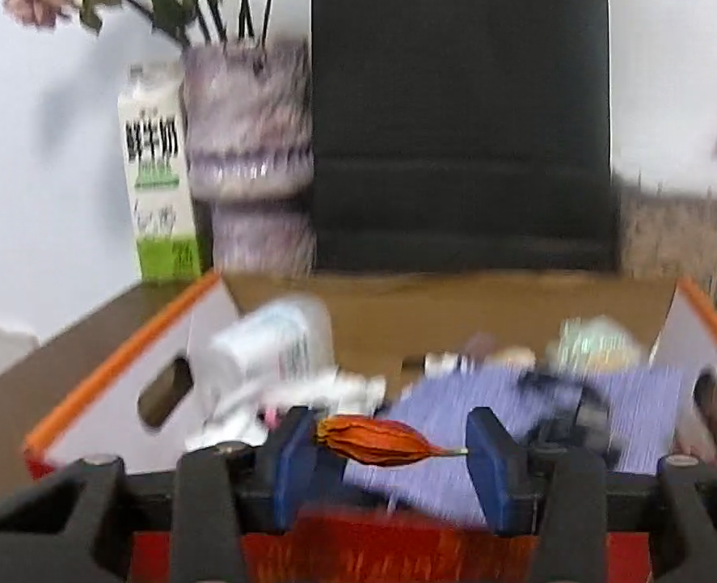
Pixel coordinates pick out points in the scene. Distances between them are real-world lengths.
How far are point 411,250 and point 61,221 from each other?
1.803 feet

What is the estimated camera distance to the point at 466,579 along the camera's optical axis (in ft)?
0.617

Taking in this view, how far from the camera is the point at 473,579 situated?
0.616 ft

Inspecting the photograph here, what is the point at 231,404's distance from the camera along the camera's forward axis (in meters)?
0.277

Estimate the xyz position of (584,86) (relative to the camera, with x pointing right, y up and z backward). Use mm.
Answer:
(174, 159, -422)

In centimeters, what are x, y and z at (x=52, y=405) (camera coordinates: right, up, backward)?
(-22.8, -8.5, -40.1)

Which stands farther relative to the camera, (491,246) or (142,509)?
(491,246)

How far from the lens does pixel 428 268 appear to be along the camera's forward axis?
522 mm

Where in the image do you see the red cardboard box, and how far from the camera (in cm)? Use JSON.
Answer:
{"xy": [390, 553], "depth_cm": 19.1}

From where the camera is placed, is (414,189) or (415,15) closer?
(415,15)

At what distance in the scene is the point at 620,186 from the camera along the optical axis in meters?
0.452

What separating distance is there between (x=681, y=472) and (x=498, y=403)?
19.0 cm

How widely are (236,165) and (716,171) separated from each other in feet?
1.388

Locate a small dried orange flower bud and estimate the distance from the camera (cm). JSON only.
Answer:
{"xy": [370, 441], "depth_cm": 14.0}

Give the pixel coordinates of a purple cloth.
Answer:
[455,416]

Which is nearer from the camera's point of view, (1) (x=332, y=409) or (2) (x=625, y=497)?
(2) (x=625, y=497)

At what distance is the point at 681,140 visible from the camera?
20.32 inches

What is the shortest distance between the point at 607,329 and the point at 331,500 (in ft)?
0.625

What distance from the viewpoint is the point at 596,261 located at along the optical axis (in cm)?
47.3

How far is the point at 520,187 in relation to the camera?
18.67 inches
